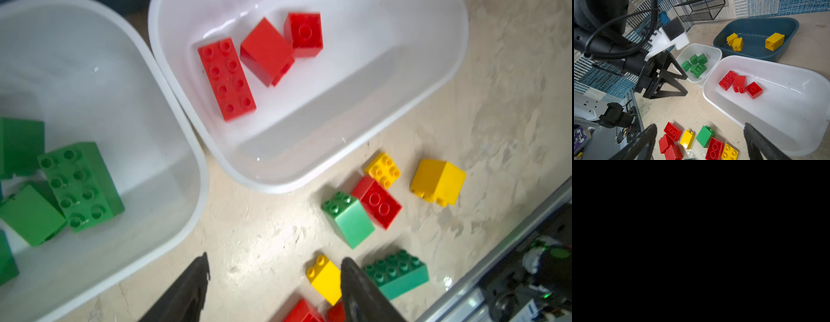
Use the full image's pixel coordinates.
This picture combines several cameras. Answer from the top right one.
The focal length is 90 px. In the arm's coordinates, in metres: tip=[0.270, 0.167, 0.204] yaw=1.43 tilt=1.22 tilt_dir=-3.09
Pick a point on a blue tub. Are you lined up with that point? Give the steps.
Blue tub: pixel (754, 26)
Where the gripper would land, going straight down: (735, 147)
Gap right in the image ≈ 0.172 m
Gap up in the image ≈ 0.351 m
Image right, in the arm's axes = (cos(yaw), sin(yaw)) = (cos(1.43), sin(1.43)) = (0.140, 0.990)
Image up, in the arm's axes = (-sin(yaw), cos(yaw)) = (-0.990, 0.140)
Move = gap right × image right + gap up × image up = 0.172 × (0.140, 0.990) + 0.351 × (-0.990, 0.140) = (-0.323, 0.219) m
Goal = tip + move = (0.270, 0.167) + (-0.323, 0.219) = (-0.053, 0.386) m
Distance to move = √((-0.323)² + 0.219²) = 0.390 m
Lined up (within 0.02 m)? 0.390 ≥ 0.02, so no
